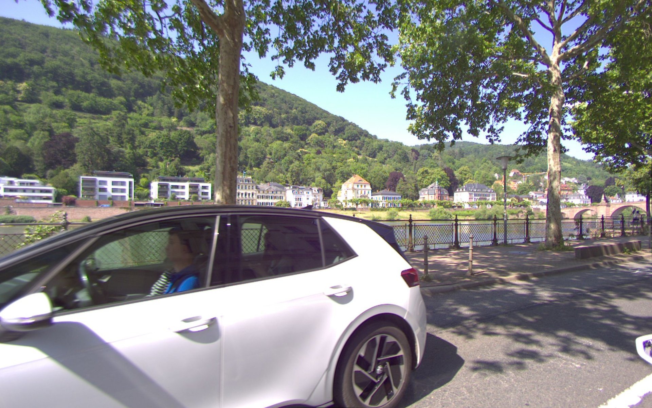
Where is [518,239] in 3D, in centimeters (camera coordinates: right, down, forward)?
(934, 154, 1647)

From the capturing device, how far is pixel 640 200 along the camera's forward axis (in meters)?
31.2

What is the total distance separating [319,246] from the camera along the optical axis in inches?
137

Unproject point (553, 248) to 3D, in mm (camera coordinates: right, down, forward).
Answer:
(7946, 1439, 11837)

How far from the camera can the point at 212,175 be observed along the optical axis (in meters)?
6.72

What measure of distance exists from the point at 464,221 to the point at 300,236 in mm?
11943

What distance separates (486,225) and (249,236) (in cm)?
1424

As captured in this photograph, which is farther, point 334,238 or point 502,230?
point 502,230

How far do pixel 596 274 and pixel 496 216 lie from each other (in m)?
7.27

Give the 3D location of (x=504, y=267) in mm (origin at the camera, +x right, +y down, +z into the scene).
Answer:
(4420, 1458, 8397)

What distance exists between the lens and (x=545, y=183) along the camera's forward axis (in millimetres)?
12850

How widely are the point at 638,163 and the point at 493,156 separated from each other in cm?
2054

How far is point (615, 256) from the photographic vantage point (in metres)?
10.4

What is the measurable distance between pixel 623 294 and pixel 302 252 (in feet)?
20.2

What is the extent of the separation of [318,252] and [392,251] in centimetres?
97

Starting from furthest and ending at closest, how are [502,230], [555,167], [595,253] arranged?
[502,230] > [555,167] > [595,253]

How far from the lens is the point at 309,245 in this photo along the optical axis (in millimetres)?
3457

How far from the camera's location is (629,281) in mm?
7048

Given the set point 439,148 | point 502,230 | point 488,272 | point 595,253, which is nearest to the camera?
point 488,272

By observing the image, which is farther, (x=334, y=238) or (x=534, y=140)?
(x=534, y=140)

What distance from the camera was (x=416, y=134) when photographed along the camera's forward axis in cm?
1759

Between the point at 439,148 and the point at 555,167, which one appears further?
the point at 439,148

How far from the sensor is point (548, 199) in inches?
501
